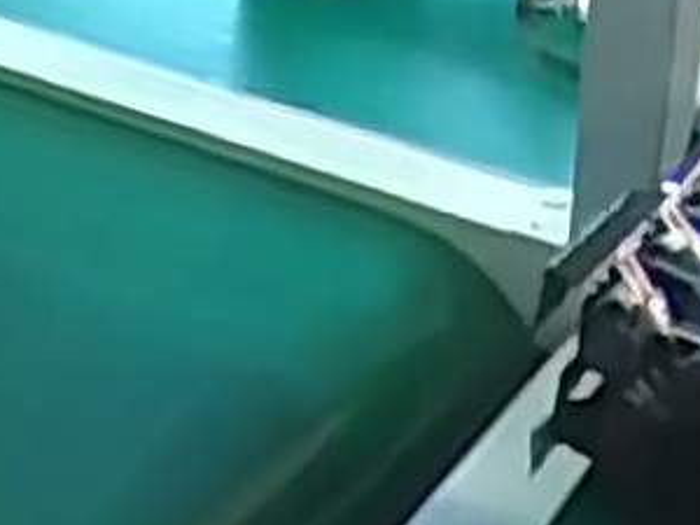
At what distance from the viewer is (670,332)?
60.6cm

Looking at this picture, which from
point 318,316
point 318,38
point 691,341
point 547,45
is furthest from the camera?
point 318,38

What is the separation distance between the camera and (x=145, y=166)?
826 millimetres

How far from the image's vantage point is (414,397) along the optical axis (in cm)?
82.0

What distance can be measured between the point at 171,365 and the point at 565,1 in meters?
0.316

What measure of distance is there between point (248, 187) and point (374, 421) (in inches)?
5.01

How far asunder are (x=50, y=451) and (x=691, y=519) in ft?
1.087

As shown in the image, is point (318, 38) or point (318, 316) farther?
point (318, 38)

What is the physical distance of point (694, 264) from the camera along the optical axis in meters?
0.620

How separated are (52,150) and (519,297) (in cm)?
23.8

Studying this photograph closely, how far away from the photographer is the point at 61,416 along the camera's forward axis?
2.658ft

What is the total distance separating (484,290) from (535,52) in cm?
15.5

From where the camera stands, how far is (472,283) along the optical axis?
0.796 metres

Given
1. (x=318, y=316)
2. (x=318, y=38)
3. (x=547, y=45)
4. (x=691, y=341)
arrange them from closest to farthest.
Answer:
(x=691, y=341), (x=318, y=316), (x=547, y=45), (x=318, y=38)

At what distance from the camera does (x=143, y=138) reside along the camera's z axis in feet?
2.826

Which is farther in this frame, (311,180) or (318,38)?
(318,38)

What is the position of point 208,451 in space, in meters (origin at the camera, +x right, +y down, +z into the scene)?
(-0.068, 0.091, 0.825)

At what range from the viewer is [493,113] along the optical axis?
0.906 metres

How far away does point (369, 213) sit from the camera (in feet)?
2.650

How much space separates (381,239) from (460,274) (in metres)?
0.040

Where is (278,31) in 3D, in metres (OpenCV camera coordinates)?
(-0.041, -0.134, 0.993)

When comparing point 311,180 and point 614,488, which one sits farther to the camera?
point 311,180

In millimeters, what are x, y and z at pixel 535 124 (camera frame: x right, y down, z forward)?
(97, -73, 913)
